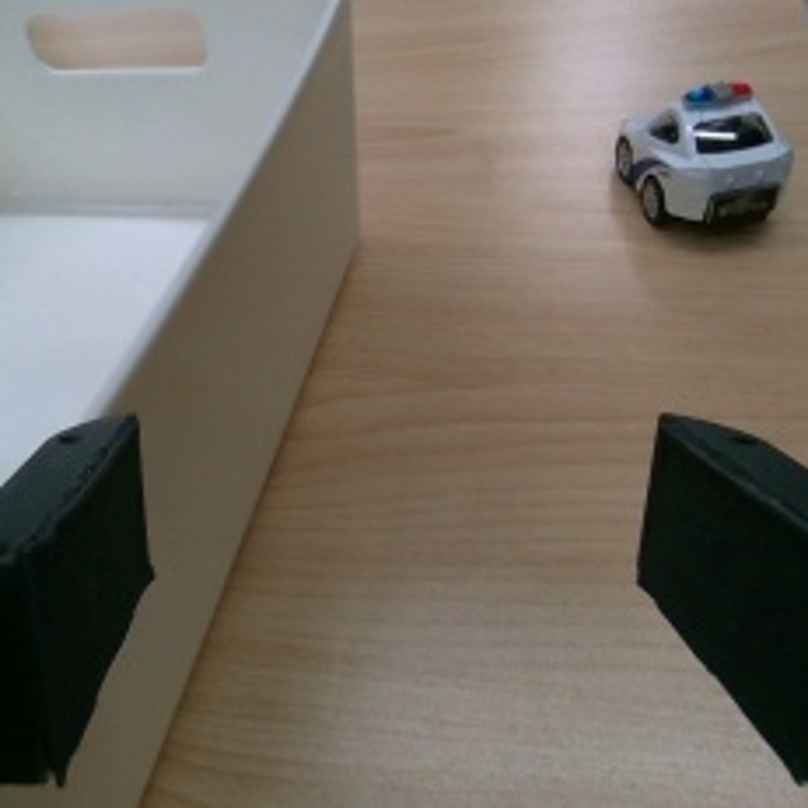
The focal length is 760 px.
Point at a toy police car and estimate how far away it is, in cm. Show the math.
Position in the image: (701, 152)
Edge pixels: (676, 101), (731, 218)
Size in the image = √((731 − 676)² + (218 − 101)²) = 129 px
Physical size ≈ 4.2 cm
Distance = focal length × physical size ÷ size in the image = 760 × 4.2 ÷ 129 = 24.7 cm
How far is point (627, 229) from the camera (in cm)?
26.2
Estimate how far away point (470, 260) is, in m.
0.263
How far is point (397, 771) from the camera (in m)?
0.158
